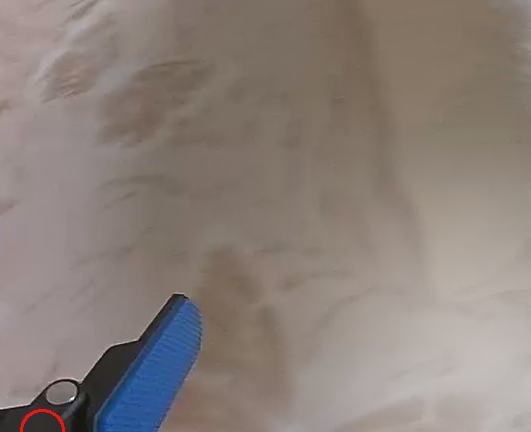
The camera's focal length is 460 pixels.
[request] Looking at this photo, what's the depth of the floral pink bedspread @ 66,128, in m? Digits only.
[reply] 0.223
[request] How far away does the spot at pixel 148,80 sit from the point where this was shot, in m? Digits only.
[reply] 0.238
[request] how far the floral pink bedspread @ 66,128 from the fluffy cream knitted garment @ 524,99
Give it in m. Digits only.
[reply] 0.219
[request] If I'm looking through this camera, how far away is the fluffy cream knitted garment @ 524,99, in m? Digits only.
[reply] 0.159
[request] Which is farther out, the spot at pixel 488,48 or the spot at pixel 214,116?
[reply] spot at pixel 214,116
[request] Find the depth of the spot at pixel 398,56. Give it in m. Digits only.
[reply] 0.210
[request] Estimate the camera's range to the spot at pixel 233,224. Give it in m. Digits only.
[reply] 0.204
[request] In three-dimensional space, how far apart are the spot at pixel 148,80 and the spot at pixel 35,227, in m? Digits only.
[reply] 0.099
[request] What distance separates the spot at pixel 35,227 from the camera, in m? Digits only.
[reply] 0.199
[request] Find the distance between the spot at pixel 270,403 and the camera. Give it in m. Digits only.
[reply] 0.173
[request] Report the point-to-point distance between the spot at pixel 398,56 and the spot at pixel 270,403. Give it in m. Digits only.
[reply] 0.170
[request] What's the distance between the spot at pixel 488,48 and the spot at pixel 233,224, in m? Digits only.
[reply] 0.137
